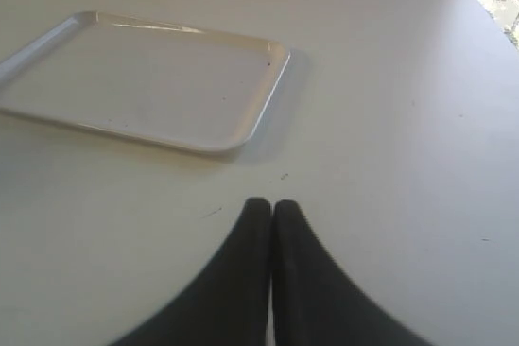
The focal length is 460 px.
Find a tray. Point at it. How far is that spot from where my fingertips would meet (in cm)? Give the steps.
Where the fingertips would meet: pixel (270, 229), depth: about 12.0 cm
Tray: pixel (142, 79), depth: about 44.6 cm
Ahead = object depth - fingertip depth = 44.6 - 12.0 = 32.6 cm
Right of the fingertips: about -12.3 cm
Down from the fingertips: about -5.7 cm
Total distance = sqrt(ahead^2 + right^2 + down^2) = sqrt(32.6^2 + (-12.3)^2 + (-5.7)^2) = 35.3 cm
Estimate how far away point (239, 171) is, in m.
0.35
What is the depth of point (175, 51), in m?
0.49
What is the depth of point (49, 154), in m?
0.36
